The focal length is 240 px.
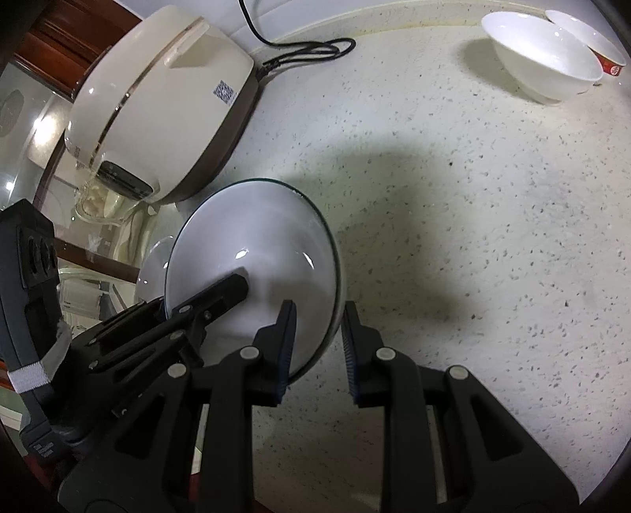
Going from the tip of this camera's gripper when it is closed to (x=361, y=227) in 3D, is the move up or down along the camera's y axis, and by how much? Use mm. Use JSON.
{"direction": "up", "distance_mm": 52}

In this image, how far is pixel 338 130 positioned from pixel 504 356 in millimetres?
223

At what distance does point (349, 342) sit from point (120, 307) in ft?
1.97

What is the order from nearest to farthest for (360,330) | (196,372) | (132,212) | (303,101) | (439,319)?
(196,372) → (360,330) → (439,319) → (303,101) → (132,212)

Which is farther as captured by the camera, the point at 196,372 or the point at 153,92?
the point at 153,92

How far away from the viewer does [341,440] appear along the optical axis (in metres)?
0.13

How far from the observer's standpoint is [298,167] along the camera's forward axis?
0.22 m

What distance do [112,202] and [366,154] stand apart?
1.57 meters

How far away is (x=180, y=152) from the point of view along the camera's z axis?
22.2 cm

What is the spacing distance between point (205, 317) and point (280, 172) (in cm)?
15.8

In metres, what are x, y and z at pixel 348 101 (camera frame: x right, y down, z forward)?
(0.031, -0.150, 0.213)

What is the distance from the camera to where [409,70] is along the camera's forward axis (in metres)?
0.19

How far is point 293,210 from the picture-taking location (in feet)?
0.45

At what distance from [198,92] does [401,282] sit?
0.28 meters

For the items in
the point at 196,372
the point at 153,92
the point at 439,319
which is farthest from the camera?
the point at 153,92

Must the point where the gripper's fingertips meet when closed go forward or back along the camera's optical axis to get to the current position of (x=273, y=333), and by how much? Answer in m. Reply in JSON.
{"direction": "back", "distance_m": 0.037}

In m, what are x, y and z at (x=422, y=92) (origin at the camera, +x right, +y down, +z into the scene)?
(0.096, -0.144, 0.173)

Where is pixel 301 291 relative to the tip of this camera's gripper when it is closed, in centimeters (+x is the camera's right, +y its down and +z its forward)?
(-1.2, -0.9, 2.7)

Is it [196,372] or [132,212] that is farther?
[132,212]

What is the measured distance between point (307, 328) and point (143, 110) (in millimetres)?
254

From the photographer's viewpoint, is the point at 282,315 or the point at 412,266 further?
the point at 412,266

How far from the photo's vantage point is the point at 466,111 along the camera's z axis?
149 mm

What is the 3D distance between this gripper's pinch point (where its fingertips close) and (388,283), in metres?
0.05

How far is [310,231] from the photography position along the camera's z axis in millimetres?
140

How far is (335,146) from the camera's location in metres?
0.20

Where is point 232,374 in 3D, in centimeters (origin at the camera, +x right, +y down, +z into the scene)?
(-2.7, 3.9, 6.6)

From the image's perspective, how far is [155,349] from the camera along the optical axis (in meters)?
0.08
